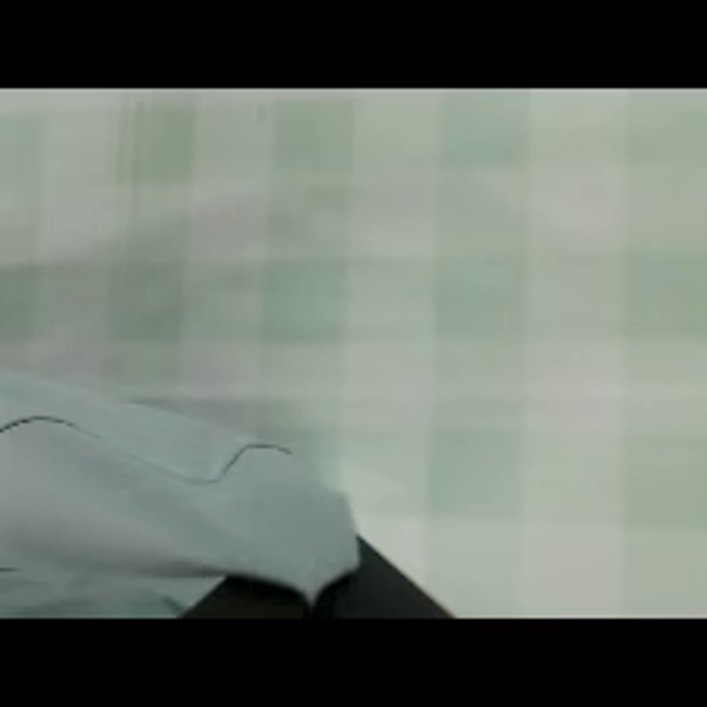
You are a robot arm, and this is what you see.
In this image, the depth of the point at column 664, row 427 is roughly 293 mm.
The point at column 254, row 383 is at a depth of 330 mm.
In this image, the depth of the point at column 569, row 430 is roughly 300 mm.
